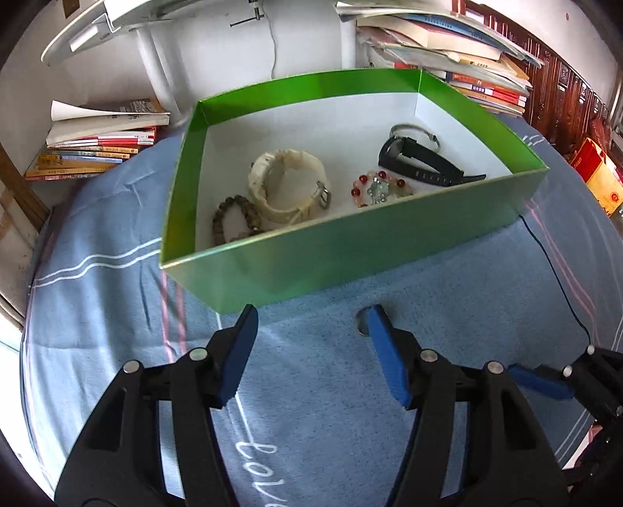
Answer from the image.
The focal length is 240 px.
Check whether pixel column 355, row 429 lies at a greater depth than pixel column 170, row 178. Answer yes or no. no
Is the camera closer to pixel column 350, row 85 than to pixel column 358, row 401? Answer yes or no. no
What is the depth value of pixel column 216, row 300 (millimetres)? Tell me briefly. The camera is 129 mm from pixel column 216, row 300.
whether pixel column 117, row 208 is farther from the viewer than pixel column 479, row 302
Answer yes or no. yes
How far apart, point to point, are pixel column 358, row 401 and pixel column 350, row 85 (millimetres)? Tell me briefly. About 292 mm apart.
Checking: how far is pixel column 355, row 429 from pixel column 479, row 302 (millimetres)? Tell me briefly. I get 121 mm.
